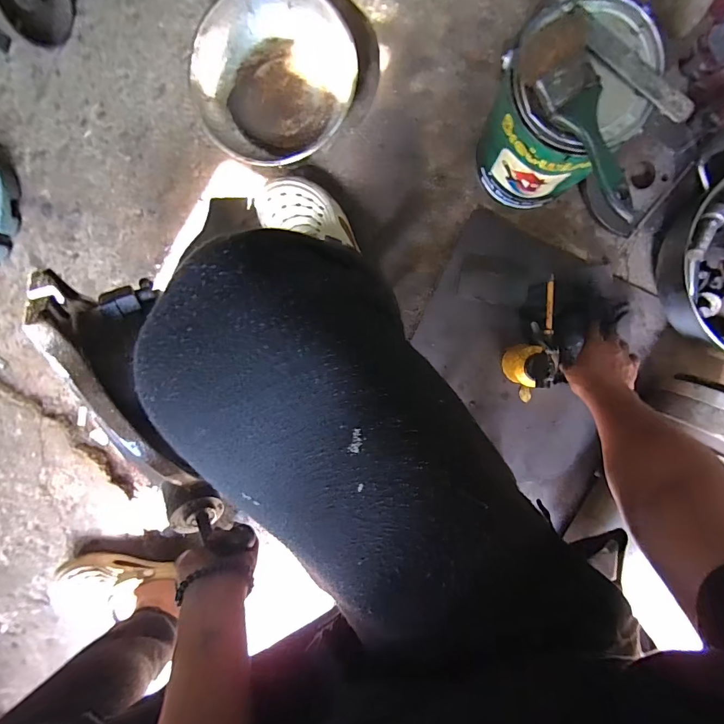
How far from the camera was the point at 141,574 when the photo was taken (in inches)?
26.74

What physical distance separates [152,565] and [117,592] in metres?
0.063

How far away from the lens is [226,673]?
325mm

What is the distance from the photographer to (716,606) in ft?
0.585

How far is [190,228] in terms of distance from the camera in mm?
687

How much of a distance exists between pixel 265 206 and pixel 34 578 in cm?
81.6

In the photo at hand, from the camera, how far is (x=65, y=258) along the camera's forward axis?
0.723m

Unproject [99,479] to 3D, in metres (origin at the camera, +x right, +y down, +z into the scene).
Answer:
(-0.469, 0.214, 0.728)

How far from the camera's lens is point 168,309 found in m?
0.180

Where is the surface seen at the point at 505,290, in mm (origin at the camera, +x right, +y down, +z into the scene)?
(241, -118, 619)

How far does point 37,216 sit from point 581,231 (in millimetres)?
925

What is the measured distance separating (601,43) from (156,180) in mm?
673

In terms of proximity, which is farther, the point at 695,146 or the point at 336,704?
the point at 695,146

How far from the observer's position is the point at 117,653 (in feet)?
1.570

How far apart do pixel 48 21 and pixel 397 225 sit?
0.649 m

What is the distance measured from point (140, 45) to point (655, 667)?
1015 millimetres

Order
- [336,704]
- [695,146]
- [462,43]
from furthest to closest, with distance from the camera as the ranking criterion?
[462,43] > [695,146] > [336,704]

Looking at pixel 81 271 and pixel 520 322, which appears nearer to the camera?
pixel 520 322

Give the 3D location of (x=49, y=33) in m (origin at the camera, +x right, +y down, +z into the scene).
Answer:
(-0.506, -0.537, 0.694)

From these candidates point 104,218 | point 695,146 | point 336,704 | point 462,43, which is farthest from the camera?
point 104,218

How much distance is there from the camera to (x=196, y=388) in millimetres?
197

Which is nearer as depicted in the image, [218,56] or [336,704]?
[336,704]

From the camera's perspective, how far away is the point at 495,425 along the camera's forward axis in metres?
0.631
